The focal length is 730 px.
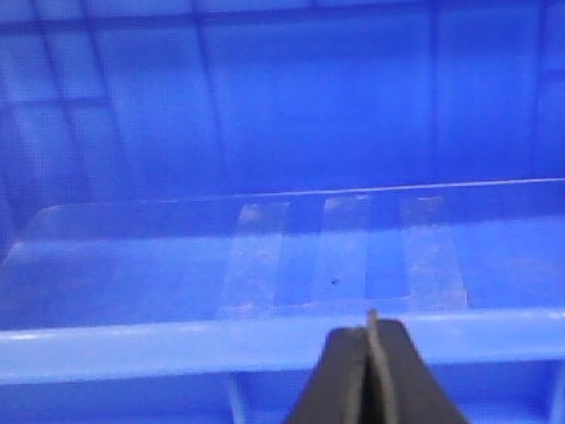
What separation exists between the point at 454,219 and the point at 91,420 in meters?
0.321

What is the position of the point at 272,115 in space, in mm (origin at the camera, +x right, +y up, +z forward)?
(-6, 61, 462)

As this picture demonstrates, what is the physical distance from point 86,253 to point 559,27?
316 millimetres

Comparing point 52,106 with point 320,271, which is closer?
point 320,271

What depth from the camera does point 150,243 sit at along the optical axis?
1.535ft

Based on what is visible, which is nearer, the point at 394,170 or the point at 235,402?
the point at 235,402

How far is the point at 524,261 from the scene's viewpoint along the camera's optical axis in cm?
41.0

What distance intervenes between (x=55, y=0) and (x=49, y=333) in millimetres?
328

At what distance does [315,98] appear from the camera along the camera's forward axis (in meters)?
0.453

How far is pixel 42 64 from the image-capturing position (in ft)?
1.508

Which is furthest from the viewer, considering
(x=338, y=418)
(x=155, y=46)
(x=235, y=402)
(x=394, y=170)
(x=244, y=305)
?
(x=394, y=170)

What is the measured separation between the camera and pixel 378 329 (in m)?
0.110

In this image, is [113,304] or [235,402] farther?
[113,304]

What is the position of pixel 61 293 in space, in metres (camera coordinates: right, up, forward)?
(-0.125, -0.046, 0.438)

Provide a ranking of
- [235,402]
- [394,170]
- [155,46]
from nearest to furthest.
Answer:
1. [235,402]
2. [155,46]
3. [394,170]

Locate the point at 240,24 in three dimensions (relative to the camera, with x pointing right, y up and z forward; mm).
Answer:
(-25, 110, 431)

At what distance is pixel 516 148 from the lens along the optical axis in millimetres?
460

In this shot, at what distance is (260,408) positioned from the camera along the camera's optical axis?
160mm

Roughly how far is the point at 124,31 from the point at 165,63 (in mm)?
29

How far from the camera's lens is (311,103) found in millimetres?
455

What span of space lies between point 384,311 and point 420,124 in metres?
0.131

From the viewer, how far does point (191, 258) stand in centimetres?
45.0

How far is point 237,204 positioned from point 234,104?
69 mm
